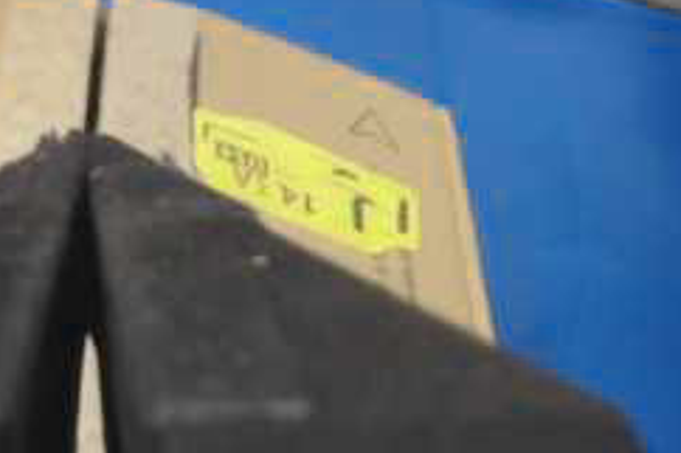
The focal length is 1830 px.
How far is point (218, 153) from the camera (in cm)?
44.2
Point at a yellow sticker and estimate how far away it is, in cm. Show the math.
Position in the image: (271, 170)
Edge pixels: (194, 136), (420, 237)
Apparent span = √((420 − 194)² + (237 − 136)²) = 248 px
Physical span ≈ 6.1 cm
Depth = focal length × physical span ÷ apparent span = 1830 × 6.1 ÷ 248 = 45.0 cm
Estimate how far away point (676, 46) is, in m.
0.812
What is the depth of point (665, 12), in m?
0.837
